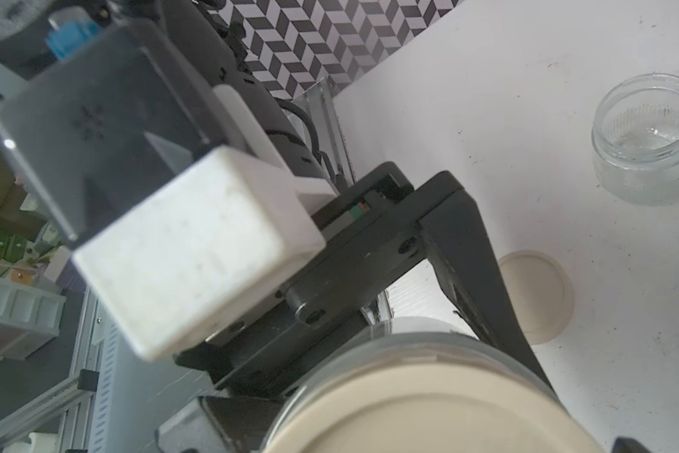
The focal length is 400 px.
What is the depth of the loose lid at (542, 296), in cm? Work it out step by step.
Actual size: about 7.9 cm
Edges: (526, 250), (556, 336)
Apparent size = sqrt((556 - 526)^2 + (336 - 250)^2) = 91 px
Distance from the camera = focal length * actual size / apparent size = 400 * 7.9 / 91 = 34.7 cm
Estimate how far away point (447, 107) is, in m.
0.512
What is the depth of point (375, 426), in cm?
6.9
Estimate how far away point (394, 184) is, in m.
0.142
